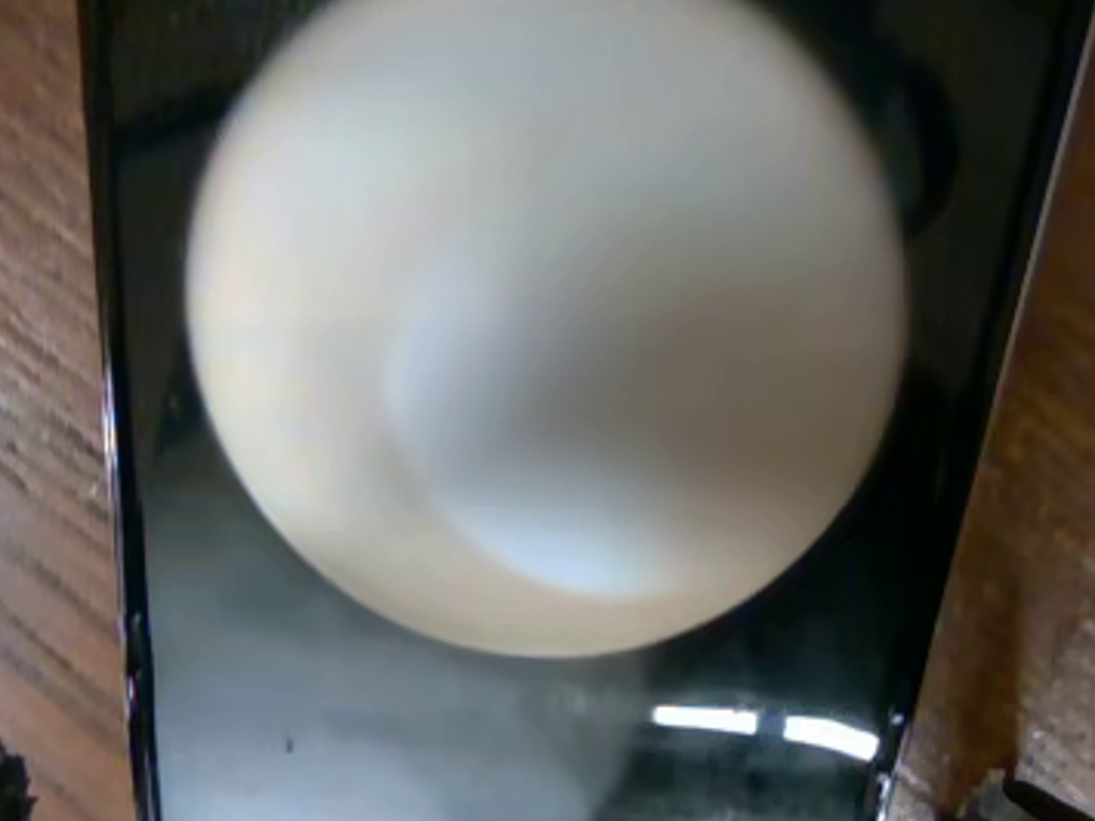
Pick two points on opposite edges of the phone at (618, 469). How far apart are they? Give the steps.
Real size ≈ 7.5 cm
Endpoints: (112, 469), (973, 469)
Size in the image = 973 - 112 = 861 px
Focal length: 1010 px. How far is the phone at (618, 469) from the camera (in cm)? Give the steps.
Depth = focal length * real size / size in the image = 1010 * 7.5 / 861 = 8.8 cm
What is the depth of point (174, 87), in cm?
7.7
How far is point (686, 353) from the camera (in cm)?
7.7
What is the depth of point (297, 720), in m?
0.096
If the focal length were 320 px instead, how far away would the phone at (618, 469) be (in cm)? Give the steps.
Depth = focal length * real size / size in the image = 320 * 7.5 / 861 = 2.8 cm
